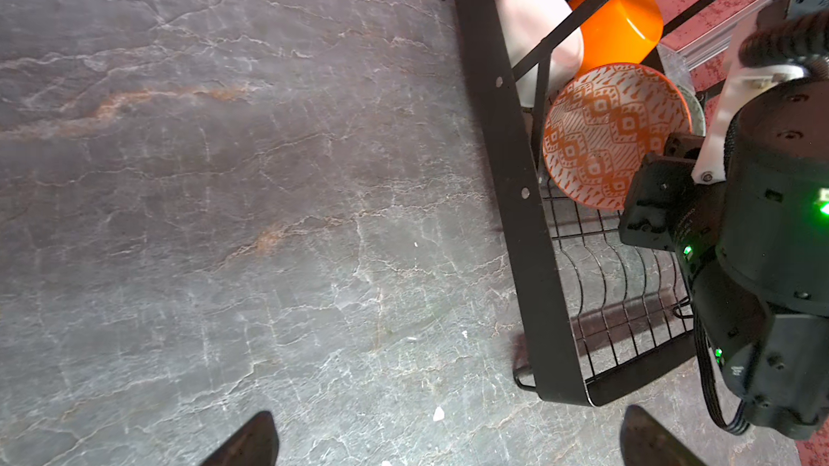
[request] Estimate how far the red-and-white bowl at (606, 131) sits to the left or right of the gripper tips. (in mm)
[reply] right 154
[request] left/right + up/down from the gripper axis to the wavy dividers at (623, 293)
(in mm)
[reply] right 206, then down 169
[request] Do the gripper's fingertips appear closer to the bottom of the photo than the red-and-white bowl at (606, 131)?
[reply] yes
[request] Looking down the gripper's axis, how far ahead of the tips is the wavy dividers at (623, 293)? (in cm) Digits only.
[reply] 27.6
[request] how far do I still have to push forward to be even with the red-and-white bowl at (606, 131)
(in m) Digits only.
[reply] 0.280
